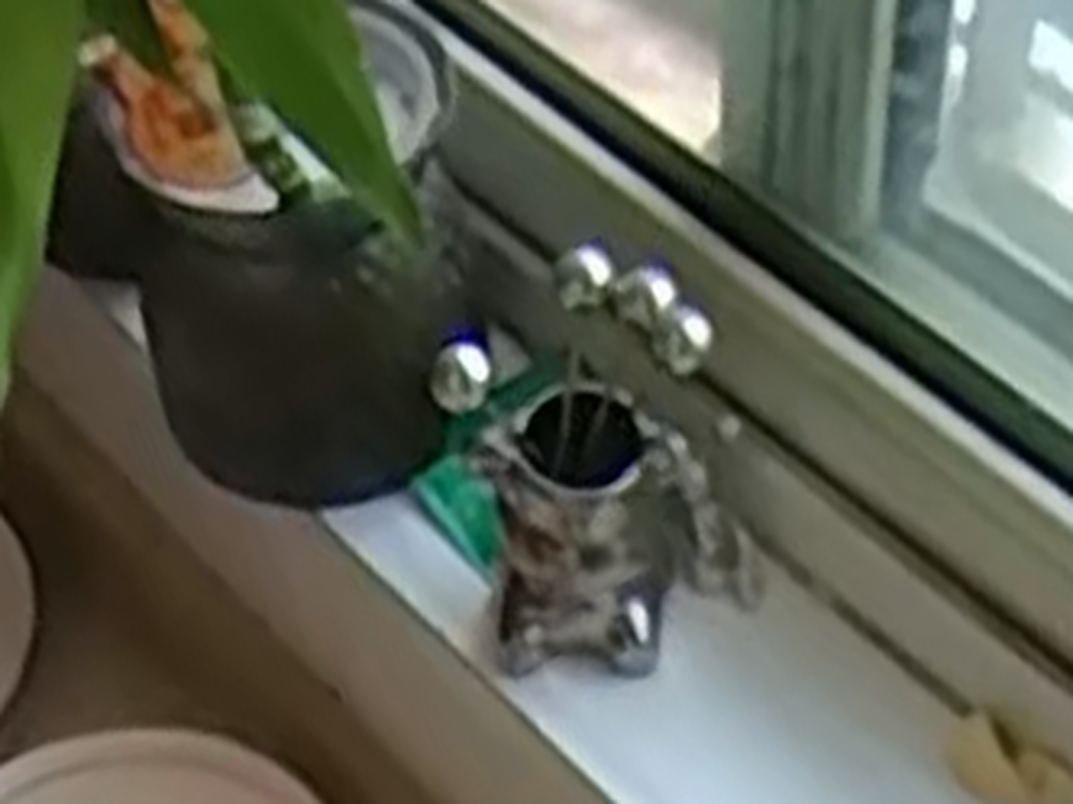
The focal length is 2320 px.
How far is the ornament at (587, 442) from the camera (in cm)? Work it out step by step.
Endpoints: (554, 263), (652, 671)
Physical size ≈ 11.9 cm
Size in the image = √((652 − 554)² + (671 − 263)²) = 420 px
Depth = focal length × physical size / size in the image = 2320 × 11.9 / 420 = 65.7 cm
